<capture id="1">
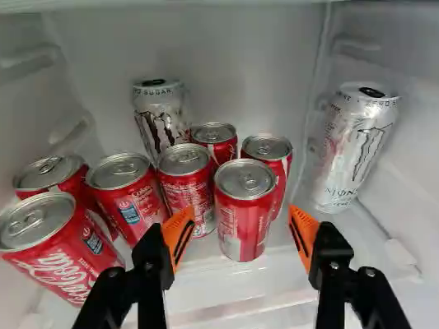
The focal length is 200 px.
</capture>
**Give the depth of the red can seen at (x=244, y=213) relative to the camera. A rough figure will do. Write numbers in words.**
Sixteen centimetres.

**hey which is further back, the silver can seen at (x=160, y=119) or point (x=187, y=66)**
Point (x=187, y=66).

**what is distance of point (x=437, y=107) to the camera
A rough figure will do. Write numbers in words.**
Fifteen centimetres.

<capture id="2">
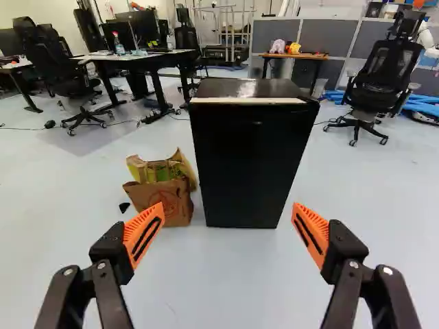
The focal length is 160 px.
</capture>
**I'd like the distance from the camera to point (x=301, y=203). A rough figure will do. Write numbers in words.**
One hundred nineteen centimetres.

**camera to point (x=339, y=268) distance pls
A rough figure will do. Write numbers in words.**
Eleven centimetres.

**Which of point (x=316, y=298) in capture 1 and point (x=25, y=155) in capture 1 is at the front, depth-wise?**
Point (x=316, y=298) in capture 1.

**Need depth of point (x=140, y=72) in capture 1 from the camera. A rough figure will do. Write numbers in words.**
Thirty-one centimetres.

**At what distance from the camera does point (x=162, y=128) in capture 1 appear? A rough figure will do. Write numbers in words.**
Twenty-four centimetres.

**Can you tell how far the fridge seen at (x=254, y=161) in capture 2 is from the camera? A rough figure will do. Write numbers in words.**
Seventy centimetres.

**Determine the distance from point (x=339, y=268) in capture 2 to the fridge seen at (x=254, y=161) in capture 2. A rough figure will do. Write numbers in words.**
Sixty-one centimetres.

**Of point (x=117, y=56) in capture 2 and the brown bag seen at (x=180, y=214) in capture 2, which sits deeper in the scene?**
Point (x=117, y=56) in capture 2.

